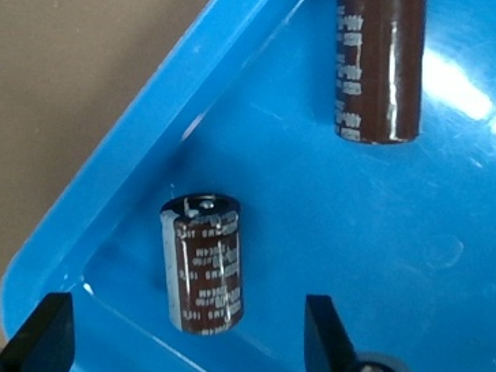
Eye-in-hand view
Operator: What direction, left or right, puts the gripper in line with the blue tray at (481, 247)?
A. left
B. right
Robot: B
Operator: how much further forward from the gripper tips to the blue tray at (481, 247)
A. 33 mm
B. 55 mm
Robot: B
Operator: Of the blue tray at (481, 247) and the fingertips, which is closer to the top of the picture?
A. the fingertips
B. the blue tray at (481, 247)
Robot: B
